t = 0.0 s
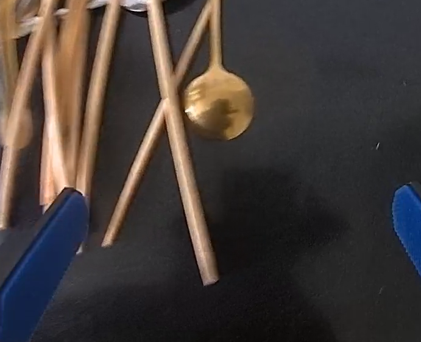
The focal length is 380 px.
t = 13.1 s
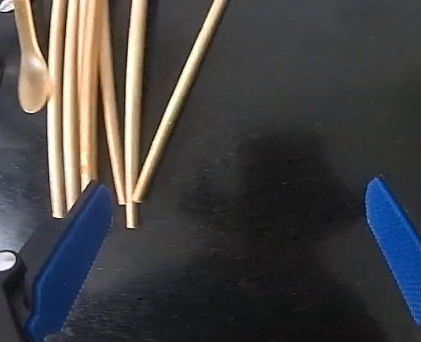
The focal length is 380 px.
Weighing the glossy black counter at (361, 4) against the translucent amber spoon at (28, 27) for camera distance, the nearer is the glossy black counter.
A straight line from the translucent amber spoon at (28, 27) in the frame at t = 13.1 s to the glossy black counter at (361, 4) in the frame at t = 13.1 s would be 20.0 cm long.
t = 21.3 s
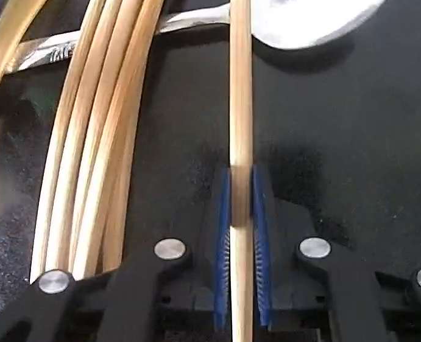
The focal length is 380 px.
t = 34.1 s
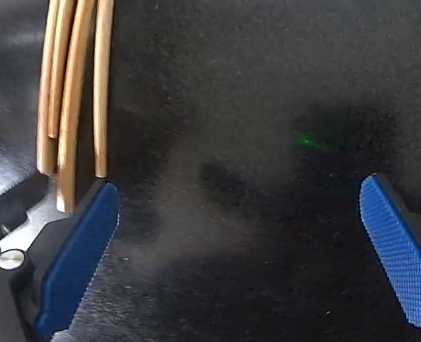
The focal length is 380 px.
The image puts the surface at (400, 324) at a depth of 14.9 cm.
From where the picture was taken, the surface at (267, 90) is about 15.8 cm away.
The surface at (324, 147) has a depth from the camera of 15.3 cm.
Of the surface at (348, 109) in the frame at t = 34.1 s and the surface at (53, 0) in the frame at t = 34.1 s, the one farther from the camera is the surface at (53, 0) in the frame at t = 34.1 s.
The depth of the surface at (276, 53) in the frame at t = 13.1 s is 17.7 cm.
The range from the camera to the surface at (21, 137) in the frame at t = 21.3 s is 14.4 cm.
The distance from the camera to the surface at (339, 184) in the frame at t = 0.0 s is 21.4 cm.
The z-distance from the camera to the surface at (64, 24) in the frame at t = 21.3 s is 14.4 cm.
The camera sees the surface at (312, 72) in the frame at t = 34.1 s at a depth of 15.1 cm.
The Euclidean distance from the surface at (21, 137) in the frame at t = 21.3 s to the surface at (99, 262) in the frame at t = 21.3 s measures 6.2 cm.
